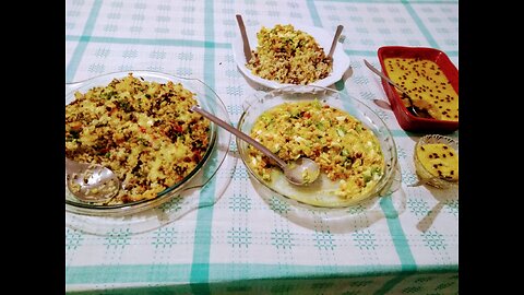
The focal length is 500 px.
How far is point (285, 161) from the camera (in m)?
0.77
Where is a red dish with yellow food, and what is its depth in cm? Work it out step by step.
Location: (421, 87)
Edges: (395, 46), (450, 131)
Size in pixels = √((450 - 395)² + (131 - 46)²) = 101 px
Real size ≈ 19.4 cm
Depth = focal length · real size / size in pixels = 500 · 19.4 / 101 = 96.0 cm
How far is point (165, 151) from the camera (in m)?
0.75
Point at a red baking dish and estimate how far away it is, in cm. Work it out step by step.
Location: (395, 96)
Edges: (407, 47), (429, 131)
Size in pixels = √((429 - 407)² + (131 - 47)²) = 87 px
Real size ≈ 15.5 cm
Depth = focal length · real size / size in pixels = 500 · 15.5 / 87 = 89.1 cm
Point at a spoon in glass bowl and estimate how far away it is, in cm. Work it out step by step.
Location: (290, 169)
Edges: (191, 107), (314, 179)
Size in pixels = √((314 - 191)² + (179 - 107)²) = 143 px
Real size ≈ 21.8 cm
Depth = focal length · real size / size in pixels = 500 · 21.8 / 143 = 76.2 cm
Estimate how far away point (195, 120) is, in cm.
80.1
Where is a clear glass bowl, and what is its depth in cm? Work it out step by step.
Location: (188, 180)
Edges: (74, 213), (216, 95)
Size in pixels = √((216 - 74)² + (213 - 95)²) = 185 px
Real size ≈ 28.5 cm
Depth = focal length · real size / size in pixels = 500 · 28.5 / 185 = 77.0 cm
